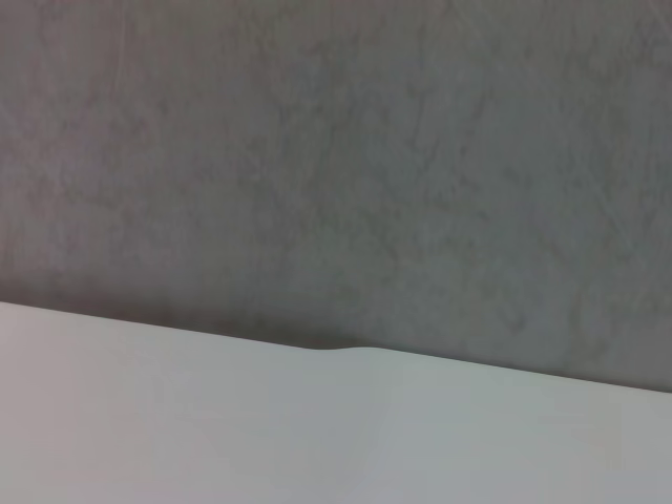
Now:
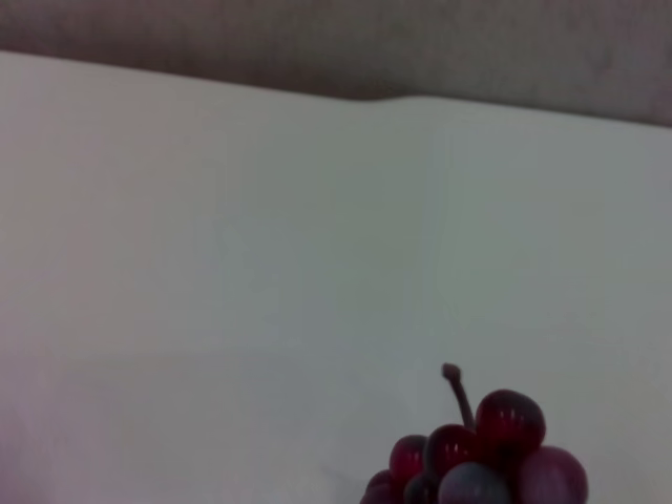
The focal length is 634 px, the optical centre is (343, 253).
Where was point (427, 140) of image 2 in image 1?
[374, 382]
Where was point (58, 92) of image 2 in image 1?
[45, 336]
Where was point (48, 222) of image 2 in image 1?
[21, 445]
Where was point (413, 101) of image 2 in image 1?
[361, 350]
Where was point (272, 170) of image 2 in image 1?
[233, 404]
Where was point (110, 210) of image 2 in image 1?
[80, 436]
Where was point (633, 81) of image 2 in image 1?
[546, 339]
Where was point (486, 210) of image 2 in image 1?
[426, 443]
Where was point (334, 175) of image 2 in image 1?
[289, 410]
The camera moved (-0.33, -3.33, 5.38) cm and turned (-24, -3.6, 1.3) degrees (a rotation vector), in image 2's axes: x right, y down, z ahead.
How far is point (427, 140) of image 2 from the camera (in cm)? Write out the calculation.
Match in image 1: (374, 382)
Lens distortion: small
Without the rotation = (374, 382) rotated by (24, 3.6, -1.3) degrees = (415, 111)
Parallax in y = 111 − 140 = -29 px
Pixels from centre = 111 − 253 = -142 px
Depth = (focal length × move down − pixels from centre × move ahead) ÷ parallax = (634 × (-3.33) − (-142) × 5.38) ÷ (-29) = (-2111.22 − (-763.96)) ÷ (-29) = -1347.26 ÷ (-29) = 46.5 cm
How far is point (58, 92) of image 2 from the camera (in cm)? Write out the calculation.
Match in image 1: (45, 336)
Lens distortion: small
Without the rotation = (45, 336) rotated by (24, 3.6, -1.3) degrees = (83, 73)
Parallax in x = 83 − 58 = 25 px
Pixels from centre = 83 − 343 = -260 px
Depth = (focal length × move right − pixels from centre × move ahead) ÷ parallax = (634 × (-0.33) − (-260) × 5.38) ÷ 25 = (-209.22 − (-1398.8)) ÷ 25 = 1189.58 ÷ 25 = 47.6 cm
